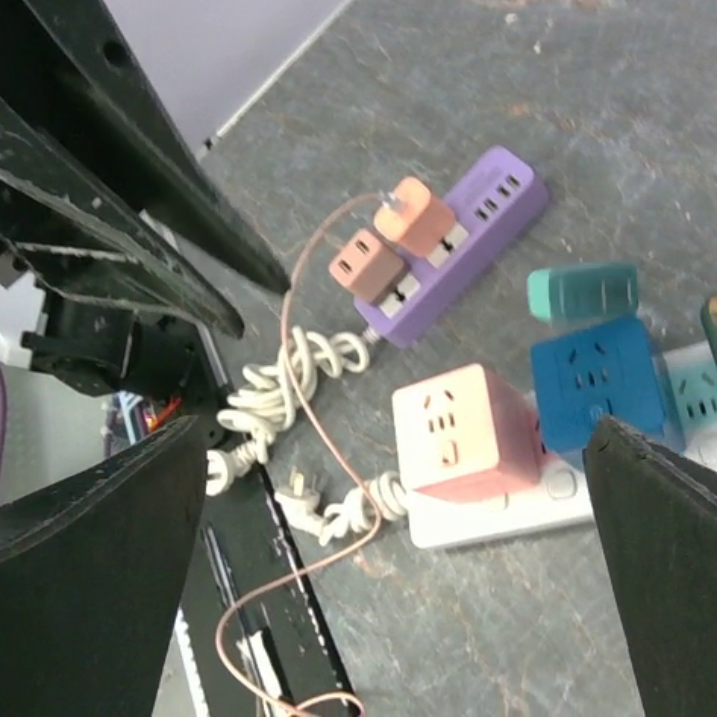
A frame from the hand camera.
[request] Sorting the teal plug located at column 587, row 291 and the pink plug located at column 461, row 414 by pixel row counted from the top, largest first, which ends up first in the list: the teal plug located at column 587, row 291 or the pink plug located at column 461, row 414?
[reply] The pink plug
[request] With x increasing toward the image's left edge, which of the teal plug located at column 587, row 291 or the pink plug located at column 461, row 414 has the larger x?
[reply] The pink plug
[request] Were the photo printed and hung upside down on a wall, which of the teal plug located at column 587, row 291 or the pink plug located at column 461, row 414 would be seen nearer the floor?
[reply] The teal plug
